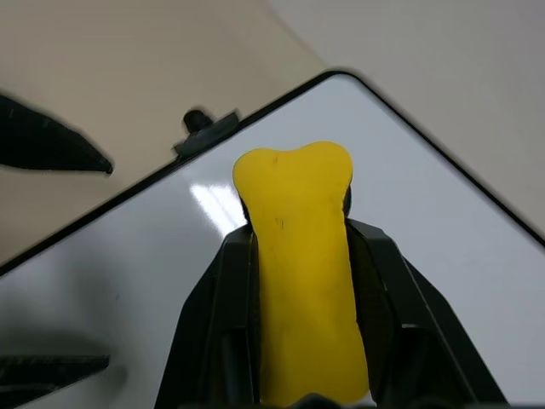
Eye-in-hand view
Of the two, the point at 426,166 and the point at 338,285, which one is farther back?
the point at 426,166

Estimate depth: the point at 268,286. In inches, please. A rough figure will do.
3 inches

what depth is the eraser at 303,256 at
In inches, please. A rough figure will do.
3 inches

In this picture, how far from the camera is the point at 312,287, in inches? A rough figure will do.
3 inches

